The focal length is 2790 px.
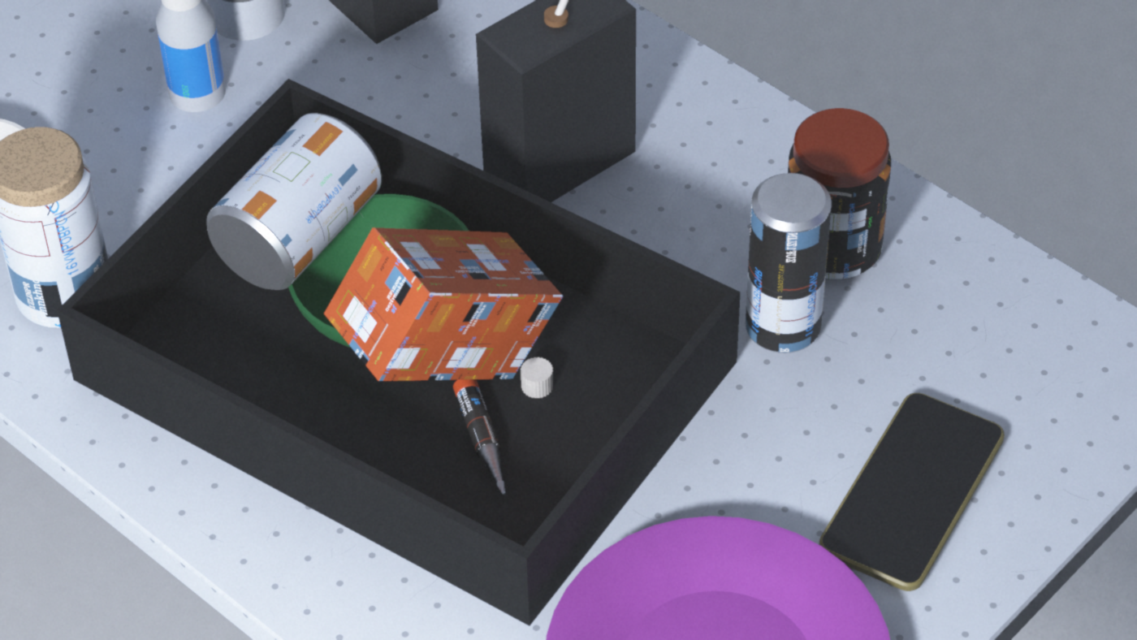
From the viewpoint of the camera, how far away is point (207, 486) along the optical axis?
1.873m

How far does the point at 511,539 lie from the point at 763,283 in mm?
245

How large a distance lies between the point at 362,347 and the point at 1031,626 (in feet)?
4.207

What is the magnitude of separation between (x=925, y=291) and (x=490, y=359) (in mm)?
335

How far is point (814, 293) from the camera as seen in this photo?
1897 millimetres

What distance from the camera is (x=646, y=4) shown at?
348.6 cm

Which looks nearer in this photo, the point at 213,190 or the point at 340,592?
the point at 340,592

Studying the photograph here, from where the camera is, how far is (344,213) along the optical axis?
1911 mm

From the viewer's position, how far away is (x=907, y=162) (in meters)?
3.305

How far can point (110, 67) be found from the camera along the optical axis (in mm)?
2132

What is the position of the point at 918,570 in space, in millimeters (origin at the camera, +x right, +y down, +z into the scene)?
(227, 163, 1810)

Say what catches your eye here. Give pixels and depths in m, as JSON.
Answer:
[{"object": "cap", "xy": [537, 377], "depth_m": 1.903}, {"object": "can", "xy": [294, 201], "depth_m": 1.879}]

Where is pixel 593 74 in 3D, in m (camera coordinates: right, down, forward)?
(0.017, -0.173, 1.968)

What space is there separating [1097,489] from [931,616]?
15.5 cm

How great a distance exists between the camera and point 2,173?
6.130 feet

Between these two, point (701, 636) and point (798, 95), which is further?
point (798, 95)

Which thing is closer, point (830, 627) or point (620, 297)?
point (830, 627)

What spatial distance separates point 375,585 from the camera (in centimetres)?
181.9
